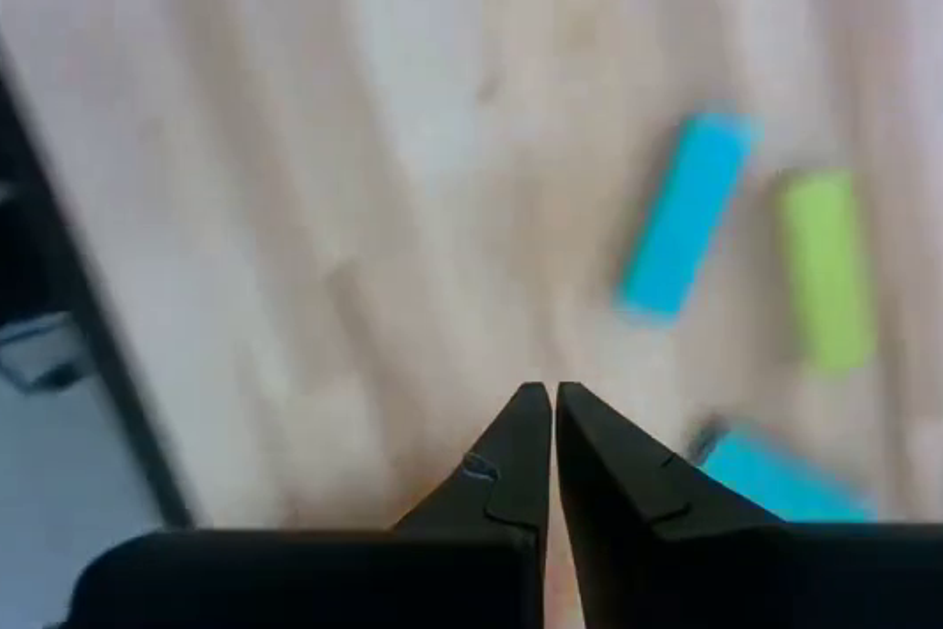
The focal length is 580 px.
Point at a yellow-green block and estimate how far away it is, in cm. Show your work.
Location: (830, 276)
Opposite edges: (815, 174), (843, 372)
Size in pixels = √((843 - 815)² + (372 - 174)²) = 200 px
Physical size ≈ 7.6 cm
Distance from the camera = focal length · physical size / size in pixels = 580 · 7.6 / 200 = 22.0 cm
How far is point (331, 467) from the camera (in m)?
0.259
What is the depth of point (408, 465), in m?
0.257
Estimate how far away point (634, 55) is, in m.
0.211
